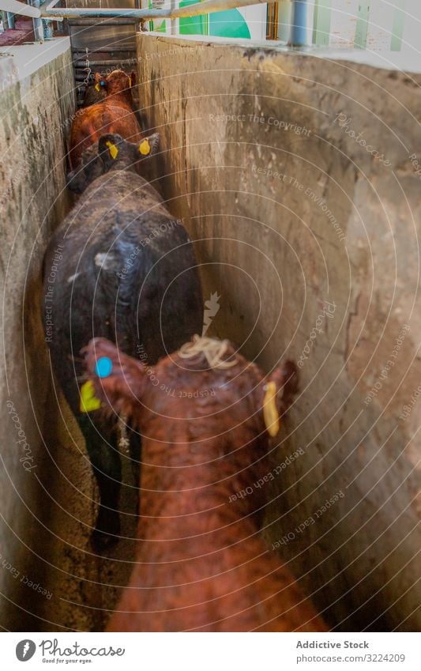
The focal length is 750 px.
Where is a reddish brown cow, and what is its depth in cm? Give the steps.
Pixel: (201, 490)
Opposite edges: (182, 348), (223, 630)
Apparent span = √((223 - 182)² + (630 - 348)²) = 285 px
Real span ≈ 40.0 cm
Distance = focal length × real span / apparent span = 750 × 40.0 / 285 = 105.3 cm
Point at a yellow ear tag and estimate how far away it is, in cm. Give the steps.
Pixel: (271, 410)
Opposite edges: (269, 382), (272, 437)
Apparent span = √((272 - 269)² + (437 - 382)²) = 55 px
Real span ≈ 7.9 cm
Distance = focal length × real span / apparent span = 750 × 7.9 / 55 = 107.7 cm
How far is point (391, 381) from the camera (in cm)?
96.7
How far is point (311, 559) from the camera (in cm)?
118.3
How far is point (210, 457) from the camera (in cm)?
105.2
